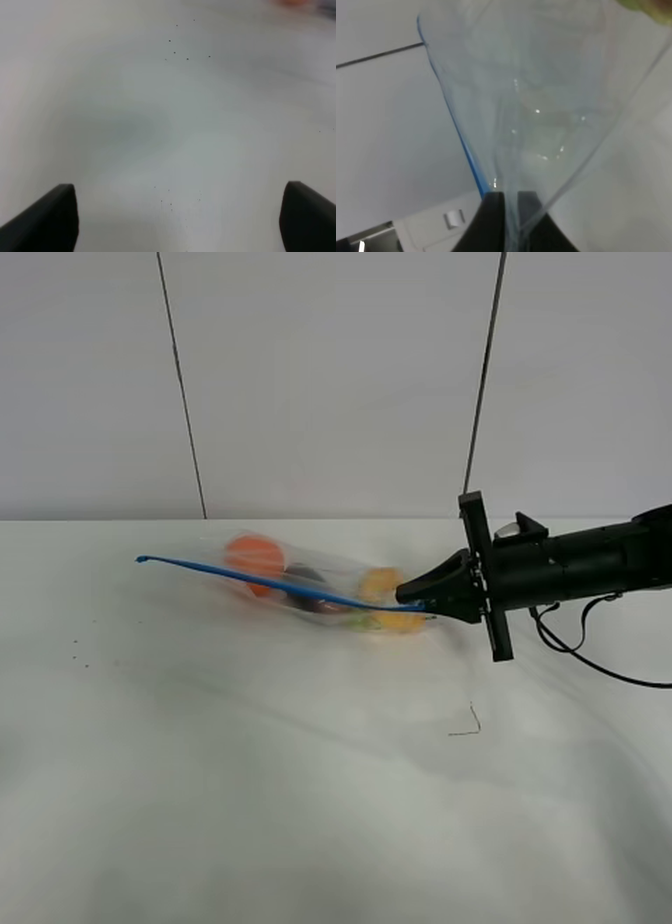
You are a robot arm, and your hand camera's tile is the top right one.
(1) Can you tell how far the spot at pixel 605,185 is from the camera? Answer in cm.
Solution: 39.0 cm.
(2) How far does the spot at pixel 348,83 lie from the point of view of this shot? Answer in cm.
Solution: 60.9 cm.
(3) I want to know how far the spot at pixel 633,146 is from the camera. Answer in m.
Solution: 0.326 m.
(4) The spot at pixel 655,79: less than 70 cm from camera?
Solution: Yes.
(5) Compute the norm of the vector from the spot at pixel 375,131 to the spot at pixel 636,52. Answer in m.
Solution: 0.500 m.
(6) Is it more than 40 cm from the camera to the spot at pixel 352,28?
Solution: Yes.
